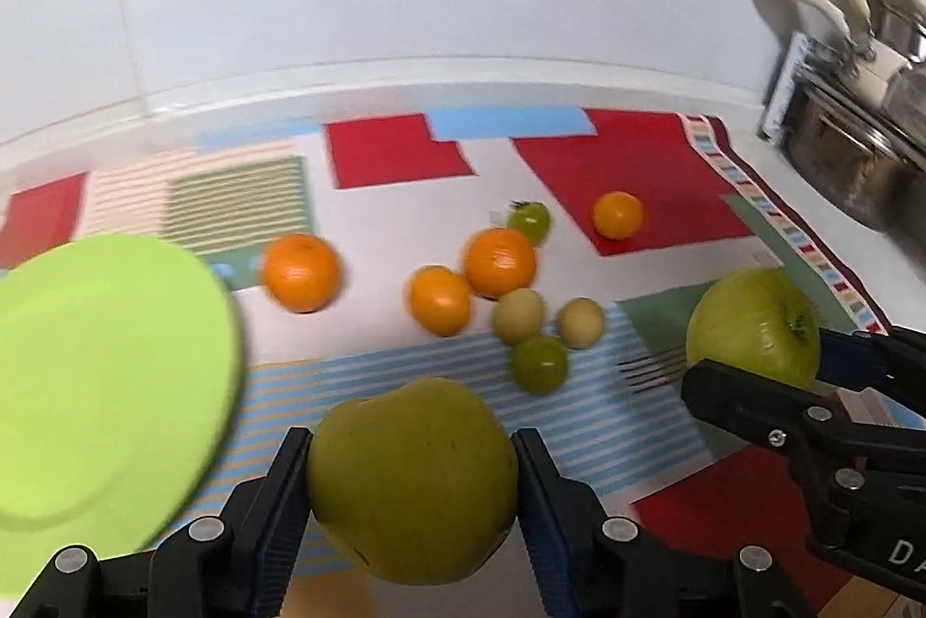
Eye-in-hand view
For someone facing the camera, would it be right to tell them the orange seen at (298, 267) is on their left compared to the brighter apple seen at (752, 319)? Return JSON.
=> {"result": "no"}
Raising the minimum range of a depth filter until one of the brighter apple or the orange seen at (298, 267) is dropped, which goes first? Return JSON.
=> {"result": "the brighter apple"}
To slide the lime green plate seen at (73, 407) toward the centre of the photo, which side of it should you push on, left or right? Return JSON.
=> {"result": "left"}
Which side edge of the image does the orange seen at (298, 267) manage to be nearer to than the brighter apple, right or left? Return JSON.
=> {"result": "left"}
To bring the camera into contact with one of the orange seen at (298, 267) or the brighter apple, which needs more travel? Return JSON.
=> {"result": "the orange"}
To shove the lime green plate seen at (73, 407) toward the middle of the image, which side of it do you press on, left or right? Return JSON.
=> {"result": "left"}
